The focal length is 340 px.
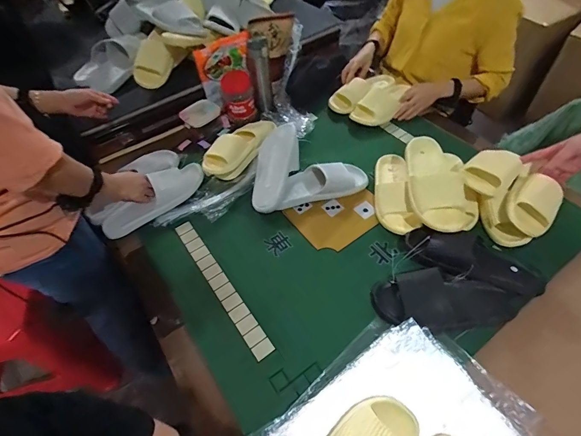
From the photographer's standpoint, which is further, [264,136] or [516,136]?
[516,136]

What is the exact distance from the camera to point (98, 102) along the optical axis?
86.2cm

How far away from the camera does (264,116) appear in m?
1.020

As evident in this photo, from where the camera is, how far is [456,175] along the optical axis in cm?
70.8

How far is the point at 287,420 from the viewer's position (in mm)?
563

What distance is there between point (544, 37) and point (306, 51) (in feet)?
3.587

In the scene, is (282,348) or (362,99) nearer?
(282,348)

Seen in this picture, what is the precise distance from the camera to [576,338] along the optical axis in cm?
57.3

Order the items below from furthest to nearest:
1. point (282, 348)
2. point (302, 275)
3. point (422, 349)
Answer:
point (302, 275)
point (282, 348)
point (422, 349)

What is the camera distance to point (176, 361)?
2.172ft

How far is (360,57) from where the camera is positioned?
1.088m

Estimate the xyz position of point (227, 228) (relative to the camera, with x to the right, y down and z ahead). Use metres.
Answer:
(-0.152, 0.024, 0.823)

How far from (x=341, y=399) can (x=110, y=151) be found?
3.031 feet

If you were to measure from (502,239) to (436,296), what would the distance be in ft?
0.685

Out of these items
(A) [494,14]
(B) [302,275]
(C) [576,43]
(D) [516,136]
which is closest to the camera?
(B) [302,275]

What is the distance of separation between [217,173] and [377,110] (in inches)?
19.41

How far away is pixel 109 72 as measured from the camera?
1.079 metres

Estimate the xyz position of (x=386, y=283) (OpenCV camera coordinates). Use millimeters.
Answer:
(196, 133, 692)

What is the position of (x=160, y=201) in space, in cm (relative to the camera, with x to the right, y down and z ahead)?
(-32.4, -4.2, 85.2)

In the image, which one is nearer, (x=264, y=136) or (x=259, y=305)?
(x=259, y=305)

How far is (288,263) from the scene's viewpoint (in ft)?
2.511

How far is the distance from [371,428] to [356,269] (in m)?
0.298

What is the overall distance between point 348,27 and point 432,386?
50.44 inches
